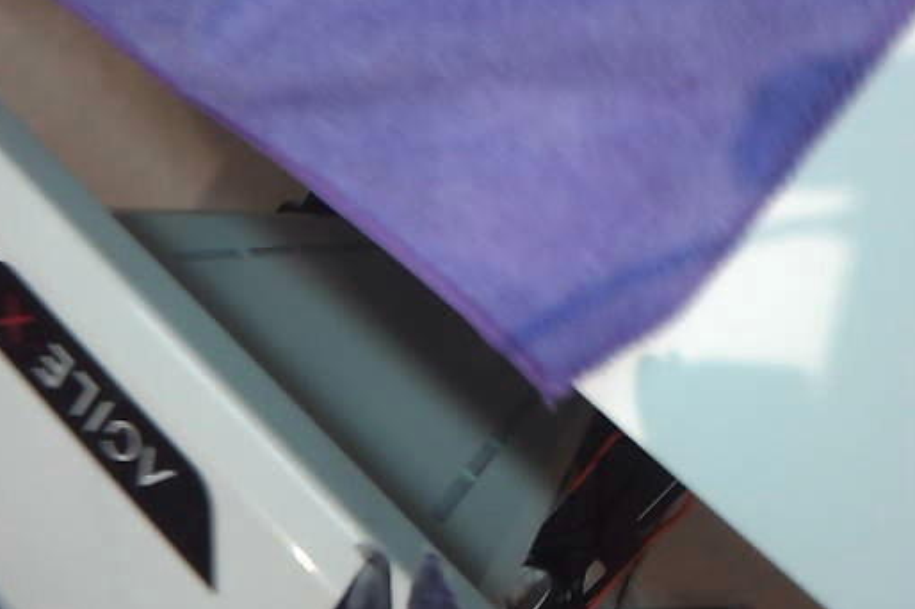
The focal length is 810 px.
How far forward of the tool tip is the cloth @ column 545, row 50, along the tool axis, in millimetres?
around 127mm
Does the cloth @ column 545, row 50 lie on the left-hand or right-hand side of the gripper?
right
